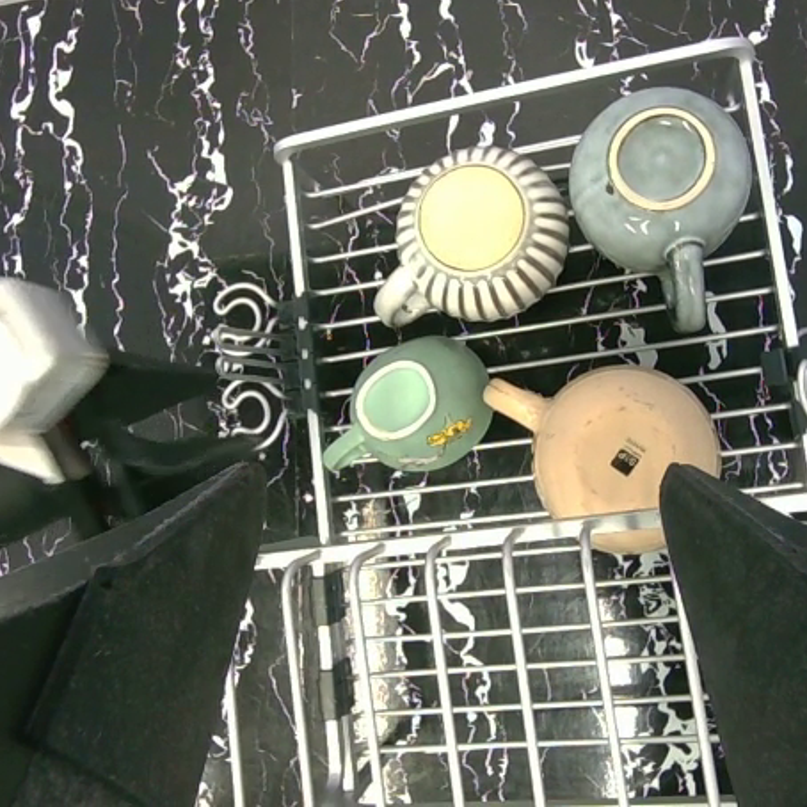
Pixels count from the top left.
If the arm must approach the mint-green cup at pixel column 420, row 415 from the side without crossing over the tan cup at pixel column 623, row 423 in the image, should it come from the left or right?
left
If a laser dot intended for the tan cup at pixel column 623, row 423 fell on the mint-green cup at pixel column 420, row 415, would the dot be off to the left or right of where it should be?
left
